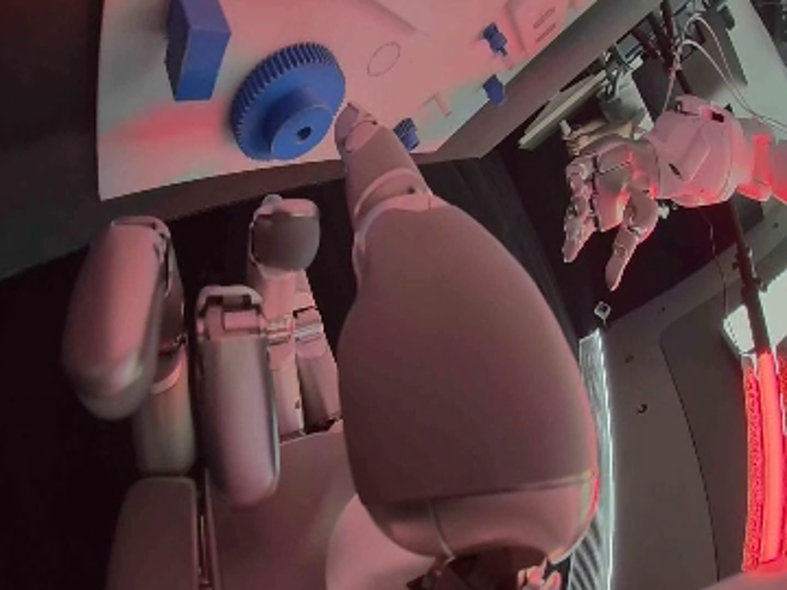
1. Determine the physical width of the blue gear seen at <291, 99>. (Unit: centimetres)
~5.6 cm
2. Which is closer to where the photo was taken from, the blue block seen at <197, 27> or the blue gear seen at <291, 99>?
The blue block
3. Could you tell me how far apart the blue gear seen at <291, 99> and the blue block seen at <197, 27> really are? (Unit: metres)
~0.066 m
